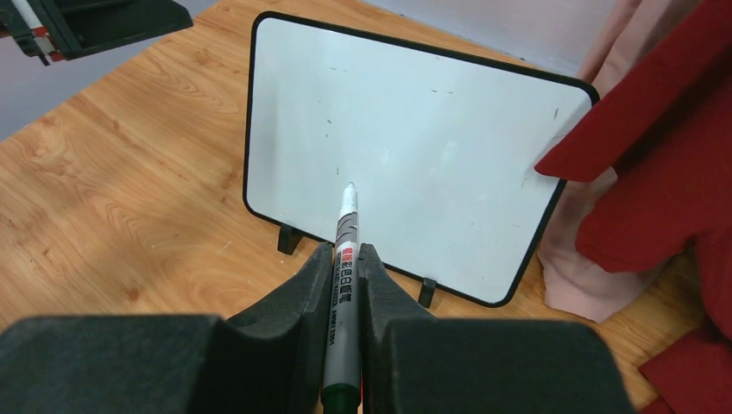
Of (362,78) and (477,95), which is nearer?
(477,95)

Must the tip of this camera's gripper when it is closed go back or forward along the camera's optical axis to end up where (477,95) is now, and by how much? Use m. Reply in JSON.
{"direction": "forward", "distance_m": 0.140}

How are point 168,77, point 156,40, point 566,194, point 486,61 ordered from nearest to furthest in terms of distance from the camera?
point 486,61 → point 566,194 → point 168,77 → point 156,40

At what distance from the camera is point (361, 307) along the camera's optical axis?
3.32 inches

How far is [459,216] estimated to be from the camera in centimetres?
33.0

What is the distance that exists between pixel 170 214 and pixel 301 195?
0.183 metres

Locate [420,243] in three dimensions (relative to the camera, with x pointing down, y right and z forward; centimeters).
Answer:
(3.7, 5.5, 35.4)

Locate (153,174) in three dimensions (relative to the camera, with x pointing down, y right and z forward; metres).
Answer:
(-0.040, -0.273, 0.481)

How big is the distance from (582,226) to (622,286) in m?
0.120

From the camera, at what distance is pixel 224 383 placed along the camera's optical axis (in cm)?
3.2

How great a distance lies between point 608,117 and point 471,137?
97 millimetres

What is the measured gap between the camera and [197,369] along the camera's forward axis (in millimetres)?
31

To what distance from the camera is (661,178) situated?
0.238m

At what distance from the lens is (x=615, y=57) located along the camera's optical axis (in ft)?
0.917

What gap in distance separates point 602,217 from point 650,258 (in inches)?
1.63

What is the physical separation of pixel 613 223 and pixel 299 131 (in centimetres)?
27.6

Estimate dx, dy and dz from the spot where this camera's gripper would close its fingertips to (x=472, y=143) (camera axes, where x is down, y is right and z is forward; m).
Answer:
(-0.070, 0.096, 0.154)

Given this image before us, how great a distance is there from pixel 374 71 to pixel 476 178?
0.126 metres

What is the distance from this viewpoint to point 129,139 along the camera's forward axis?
515 mm

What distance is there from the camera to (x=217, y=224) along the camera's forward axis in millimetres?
440

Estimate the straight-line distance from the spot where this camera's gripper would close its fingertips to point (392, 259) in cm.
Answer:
22.7

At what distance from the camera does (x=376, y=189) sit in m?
0.351

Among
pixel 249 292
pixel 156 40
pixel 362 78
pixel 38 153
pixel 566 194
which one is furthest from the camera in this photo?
pixel 156 40

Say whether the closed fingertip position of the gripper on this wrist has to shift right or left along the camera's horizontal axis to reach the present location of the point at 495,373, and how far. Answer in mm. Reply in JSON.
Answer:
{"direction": "right", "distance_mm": 17}

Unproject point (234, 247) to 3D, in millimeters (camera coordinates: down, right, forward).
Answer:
(48, -147, 423)

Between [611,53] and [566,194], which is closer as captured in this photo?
[611,53]
